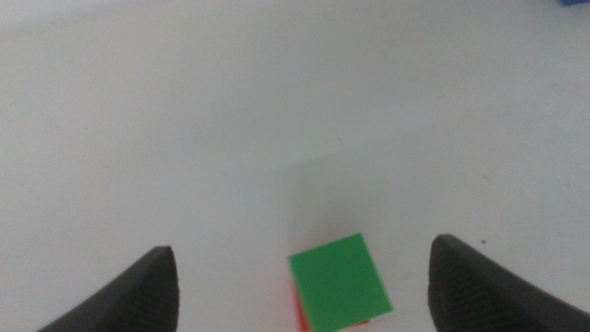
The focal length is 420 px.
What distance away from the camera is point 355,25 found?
45.7cm

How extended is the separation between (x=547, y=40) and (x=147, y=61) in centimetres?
42.3

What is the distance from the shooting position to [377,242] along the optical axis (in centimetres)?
36.1

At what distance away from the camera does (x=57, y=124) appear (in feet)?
1.375

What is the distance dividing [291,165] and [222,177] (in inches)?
2.59

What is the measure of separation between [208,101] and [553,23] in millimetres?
374

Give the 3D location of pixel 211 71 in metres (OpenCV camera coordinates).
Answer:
(-0.093, -0.102, 0.441)

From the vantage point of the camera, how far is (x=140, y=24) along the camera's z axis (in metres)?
0.468

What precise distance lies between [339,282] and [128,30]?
38.1 cm

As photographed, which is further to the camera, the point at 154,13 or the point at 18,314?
the point at 154,13

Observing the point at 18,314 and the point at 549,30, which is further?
the point at 549,30

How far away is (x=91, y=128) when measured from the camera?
416 mm

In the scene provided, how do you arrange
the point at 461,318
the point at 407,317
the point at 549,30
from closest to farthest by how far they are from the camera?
the point at 461,318
the point at 407,317
the point at 549,30

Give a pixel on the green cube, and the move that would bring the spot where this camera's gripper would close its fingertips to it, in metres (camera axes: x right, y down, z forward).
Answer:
(340, 282), offset (0.019, 0.036, 0.116)

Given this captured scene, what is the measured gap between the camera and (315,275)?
23.7 centimetres

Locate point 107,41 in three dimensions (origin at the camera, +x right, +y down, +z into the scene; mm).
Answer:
(-211, -139, 460)

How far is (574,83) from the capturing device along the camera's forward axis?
416mm

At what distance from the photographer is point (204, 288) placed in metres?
0.351
